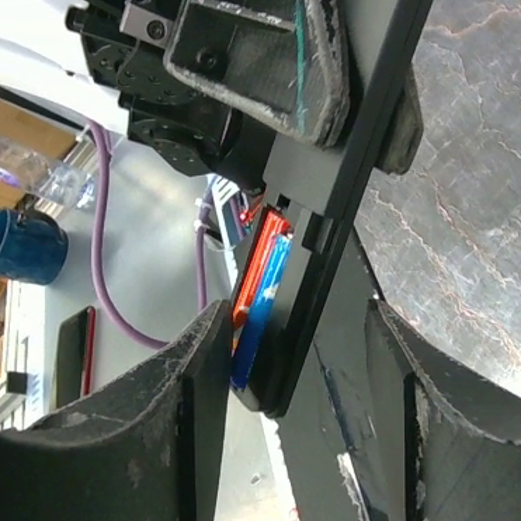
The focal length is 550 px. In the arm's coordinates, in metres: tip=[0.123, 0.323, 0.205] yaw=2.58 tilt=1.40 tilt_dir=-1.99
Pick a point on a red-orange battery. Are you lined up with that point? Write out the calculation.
Red-orange battery: at (275, 225)
Spot straight below the gripper: (298, 311)
Gap right in the picture ≈ 0.005 m (as if seen from straight overhead; perspective puts the point's pixel left of the landing spot)
Gap up in the picture ≈ 0.018 m
Picture right, in the arm's axes = (cos(yaw), sin(yaw)) = (cos(2.58), sin(2.58)) = (-0.846, 0.533)
Picture up, in the arm's axes = (-sin(yaw), cos(yaw)) = (-0.533, -0.846)
Move = gap right × picture right + gap up × picture up = 0.005 × (-0.846, 0.533) + 0.018 × (-0.533, -0.846) = (-0.014, -0.013) m
Goal = tip + move = (0.123, 0.323) + (-0.014, -0.013) = (0.109, 0.310) m
Distance to move = √((-0.014)² + (-0.013)²) = 0.019 m
Lined up (within 0.02 m)? 0.019 < 0.02, so yes
